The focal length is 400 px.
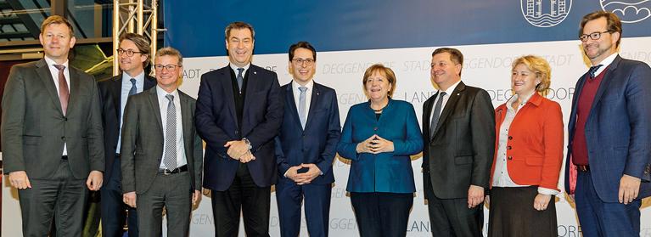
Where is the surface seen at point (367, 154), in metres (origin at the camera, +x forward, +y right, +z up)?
(2.89, 0.30, -0.25)

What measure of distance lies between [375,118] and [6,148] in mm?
2509

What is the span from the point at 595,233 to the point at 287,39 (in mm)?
3219

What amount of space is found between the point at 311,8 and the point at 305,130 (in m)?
1.79

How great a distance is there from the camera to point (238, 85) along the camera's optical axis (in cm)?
294

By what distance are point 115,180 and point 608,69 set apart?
350cm

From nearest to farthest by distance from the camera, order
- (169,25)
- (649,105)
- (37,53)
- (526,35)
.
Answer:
(649,105) → (526,35) → (169,25) → (37,53)

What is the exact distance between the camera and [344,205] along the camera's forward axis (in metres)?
4.26

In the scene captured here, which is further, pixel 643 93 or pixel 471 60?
pixel 471 60

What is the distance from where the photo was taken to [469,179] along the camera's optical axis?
8.84ft

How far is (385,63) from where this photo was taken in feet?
13.6

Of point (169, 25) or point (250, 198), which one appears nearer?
point (250, 198)

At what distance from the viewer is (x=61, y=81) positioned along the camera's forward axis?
9.63ft

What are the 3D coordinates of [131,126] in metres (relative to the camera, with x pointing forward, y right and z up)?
(2.73, -1.31, -0.05)

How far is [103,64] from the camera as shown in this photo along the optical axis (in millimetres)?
5645

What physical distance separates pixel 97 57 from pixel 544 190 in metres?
5.68

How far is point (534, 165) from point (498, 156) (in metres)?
0.24

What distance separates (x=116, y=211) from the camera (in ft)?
10.1

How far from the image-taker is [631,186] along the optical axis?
2310 mm

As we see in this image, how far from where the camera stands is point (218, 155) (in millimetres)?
2821

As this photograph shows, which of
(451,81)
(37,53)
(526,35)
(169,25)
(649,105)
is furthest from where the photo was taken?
(37,53)

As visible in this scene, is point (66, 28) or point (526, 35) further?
point (526, 35)

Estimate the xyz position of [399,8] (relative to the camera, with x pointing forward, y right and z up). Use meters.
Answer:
(4.13, 0.76, 1.12)
